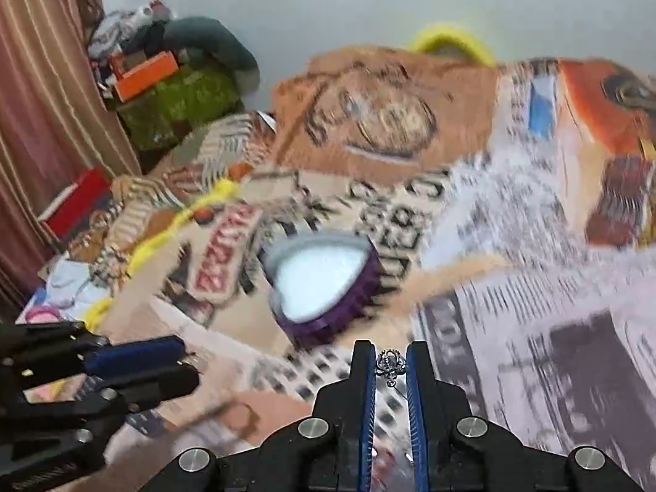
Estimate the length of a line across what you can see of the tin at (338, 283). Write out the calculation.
True size ≈ 9.3 cm
Edge pixels: (270, 297), (380, 275)
Size in pixels = √((380 - 270)² + (297 - 275)²) = 112 px
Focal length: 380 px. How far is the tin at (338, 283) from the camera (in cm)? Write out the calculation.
Depth = focal length × true size / size in pixels = 380 × 9.3 / 112 = 31.6 cm
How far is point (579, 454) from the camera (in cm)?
6.5
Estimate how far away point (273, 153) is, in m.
0.590
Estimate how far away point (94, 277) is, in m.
0.687
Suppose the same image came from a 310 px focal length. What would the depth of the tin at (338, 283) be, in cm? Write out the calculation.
Depth = focal length × true size / size in pixels = 310 × 9.3 / 112 = 25.7 cm
